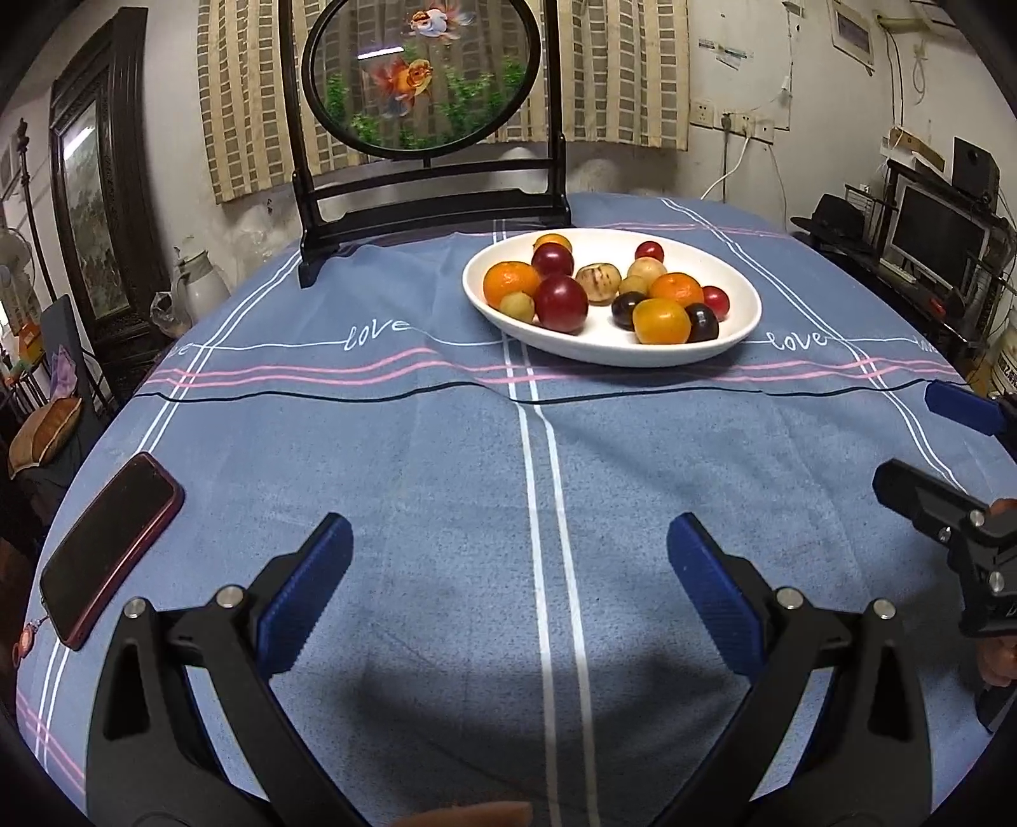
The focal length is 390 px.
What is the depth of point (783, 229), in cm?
105.4
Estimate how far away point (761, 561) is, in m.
0.143
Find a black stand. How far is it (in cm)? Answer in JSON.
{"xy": [464, 208], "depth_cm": 46.9}
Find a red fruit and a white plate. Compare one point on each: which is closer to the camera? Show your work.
Red fruit: pixel (563, 305), depth ≈ 26.1 cm
White plate: pixel (620, 348), depth ≈ 21.4 cm
Comparison: 21.4 < 26.1
Closer to the camera: white plate
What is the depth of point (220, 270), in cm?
107.7
